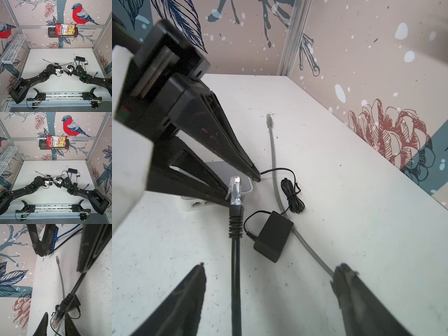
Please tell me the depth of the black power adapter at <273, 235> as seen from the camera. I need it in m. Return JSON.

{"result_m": 0.242}

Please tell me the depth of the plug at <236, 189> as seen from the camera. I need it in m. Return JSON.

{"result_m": 0.144}

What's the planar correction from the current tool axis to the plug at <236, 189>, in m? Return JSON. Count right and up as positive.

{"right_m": -0.026, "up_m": 0.007}

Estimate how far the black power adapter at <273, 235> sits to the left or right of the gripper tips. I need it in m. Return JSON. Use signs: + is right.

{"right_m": 0.004}

